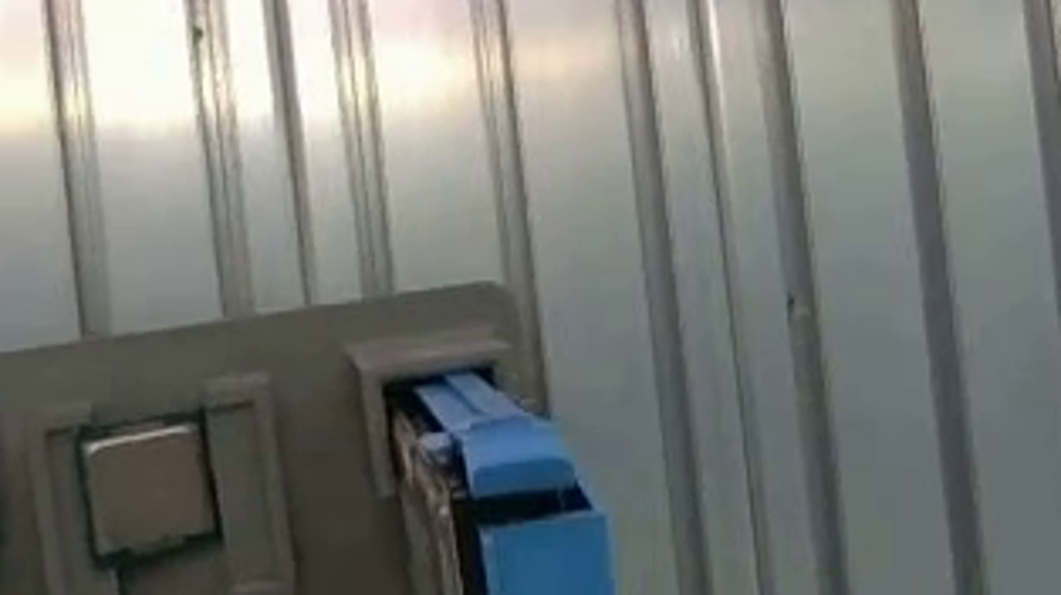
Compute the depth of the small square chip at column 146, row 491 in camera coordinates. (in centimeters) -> Somewhere near 35.5 centimeters.
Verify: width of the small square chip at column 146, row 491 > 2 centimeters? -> yes
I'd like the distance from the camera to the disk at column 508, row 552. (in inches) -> Somewhere near 8.5 inches.
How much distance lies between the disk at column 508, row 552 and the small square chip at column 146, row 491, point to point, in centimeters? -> 16.1 centimeters or so.
